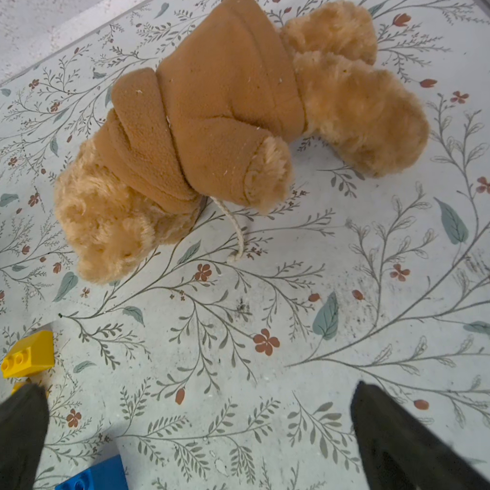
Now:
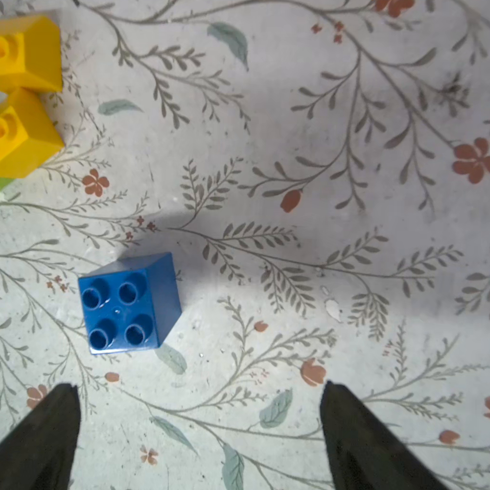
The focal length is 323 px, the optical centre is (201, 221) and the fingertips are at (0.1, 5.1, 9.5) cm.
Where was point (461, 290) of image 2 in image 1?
[288, 427]
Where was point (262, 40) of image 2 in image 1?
[148, 309]
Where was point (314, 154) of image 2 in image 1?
[185, 363]
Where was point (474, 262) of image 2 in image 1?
[288, 405]
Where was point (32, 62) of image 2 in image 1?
[35, 359]
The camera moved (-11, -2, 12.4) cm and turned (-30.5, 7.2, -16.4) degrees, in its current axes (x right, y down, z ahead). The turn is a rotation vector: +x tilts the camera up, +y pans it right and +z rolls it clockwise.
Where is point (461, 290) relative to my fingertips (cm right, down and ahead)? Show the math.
In image 1: (288, 427)
Lens distortion: small
Without the rotation = (288, 427) rotated by (30.5, -7.2, 16.4) degrees = (207, 240)
Shift in x = 207 - 461 = -254 px
Pixels from centre = 207 - 201 = 6 px
Depth = (focal length * move right - pixels from centre * move ahead) / shift = (323 * (-11) - 6 * 12.4) / (-254) = (-3553 - 74.4) / (-254) = -3627.4 / (-254) = 14.3 cm
Right of the camera: about 11.6 cm
Down from the camera: about 2.9 cm
Offset = (right, down, depth) - fingertips = (11.6, 2.9, 14.3) - (0.1, 5.1, 9.5) = (11.5, -2.2, 4.8) cm
Between the fingers? no
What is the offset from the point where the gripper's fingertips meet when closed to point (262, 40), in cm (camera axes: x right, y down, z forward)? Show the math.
In image 1: (148, 309)
Lens distortion: small
Without the rotation = (148, 309) rotated by (30.5, -7.2, 16.4) degrees = (106, 109)
Shift in x = 106 - 262 = -156 px
Pixels from centre = 106 - 201 = -95 px
Depth = (focal length * move right - pixels from centre * move ahead) / shift = (323 * (-11) - (-95) * 12.4) / (-156) = (-3553 - (-1178)) / (-156) = -2375 / (-156) = 15.2 cm
Right of the camera: about 2.9 cm
Down from the camera: about -8.0 cm
Offset = (right, down, depth) - fingertips = (2.9, -8.0, 15.2) - (0.1, 5.1, 9.5) = (2.8, -13.1, 5.7) cm
Between the fingers? no
